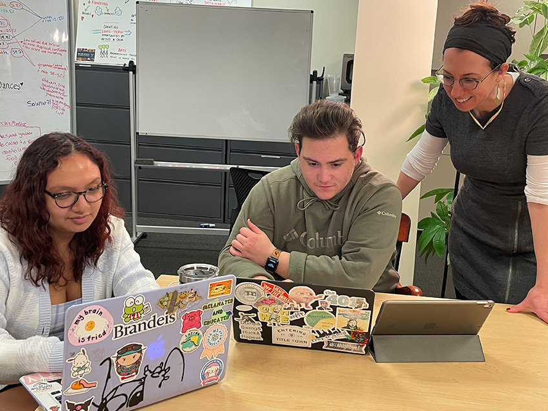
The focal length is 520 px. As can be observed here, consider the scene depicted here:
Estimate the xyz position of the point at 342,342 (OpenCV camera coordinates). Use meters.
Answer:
(0.16, 0.32, 1.20)

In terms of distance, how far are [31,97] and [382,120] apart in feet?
7.16

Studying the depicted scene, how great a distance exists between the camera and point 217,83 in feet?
12.1

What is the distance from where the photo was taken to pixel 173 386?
3.27ft

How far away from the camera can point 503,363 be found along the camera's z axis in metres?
1.22

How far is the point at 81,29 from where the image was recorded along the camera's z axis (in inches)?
199

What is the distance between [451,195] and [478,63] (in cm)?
166

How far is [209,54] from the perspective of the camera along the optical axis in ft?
12.0

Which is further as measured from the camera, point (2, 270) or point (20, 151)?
point (20, 151)

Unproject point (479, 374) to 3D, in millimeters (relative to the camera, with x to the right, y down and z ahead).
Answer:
(459, 376, 1164)

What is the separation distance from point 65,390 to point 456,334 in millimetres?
875

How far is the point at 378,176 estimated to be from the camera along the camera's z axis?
1.55 metres

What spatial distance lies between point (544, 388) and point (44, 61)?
324 centimetres

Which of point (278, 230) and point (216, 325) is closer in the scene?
point (216, 325)

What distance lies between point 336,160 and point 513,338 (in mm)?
646

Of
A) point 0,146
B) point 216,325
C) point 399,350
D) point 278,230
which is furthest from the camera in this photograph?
point 0,146

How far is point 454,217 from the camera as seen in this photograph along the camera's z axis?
183 centimetres

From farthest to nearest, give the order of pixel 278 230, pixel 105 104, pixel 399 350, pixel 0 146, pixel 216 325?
pixel 105 104 → pixel 0 146 → pixel 278 230 → pixel 399 350 → pixel 216 325

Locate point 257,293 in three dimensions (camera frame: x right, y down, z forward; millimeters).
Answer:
(-36, 195, 1152)

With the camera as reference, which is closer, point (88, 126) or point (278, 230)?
point (278, 230)

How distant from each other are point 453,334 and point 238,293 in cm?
53

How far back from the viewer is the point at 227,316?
1.04 m

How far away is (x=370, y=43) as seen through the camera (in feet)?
8.02
